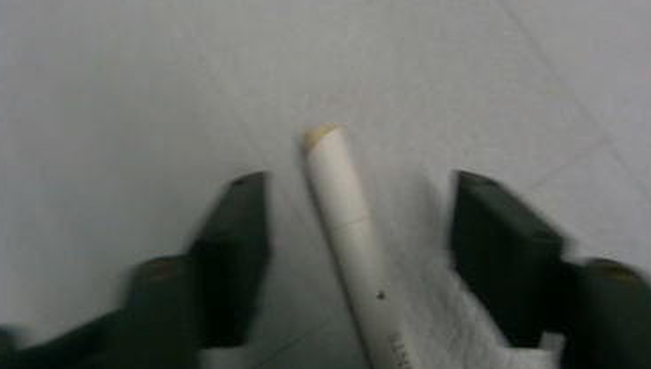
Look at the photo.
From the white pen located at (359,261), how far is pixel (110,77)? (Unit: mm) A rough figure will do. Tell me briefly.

About 97 millimeters, straight-line.

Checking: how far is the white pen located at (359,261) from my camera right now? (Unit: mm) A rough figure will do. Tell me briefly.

The camera is 113 millimeters from the white pen located at (359,261).

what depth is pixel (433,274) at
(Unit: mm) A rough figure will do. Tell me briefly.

Around 115 millimeters.

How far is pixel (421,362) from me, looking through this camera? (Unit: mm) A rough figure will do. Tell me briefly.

112 millimeters.

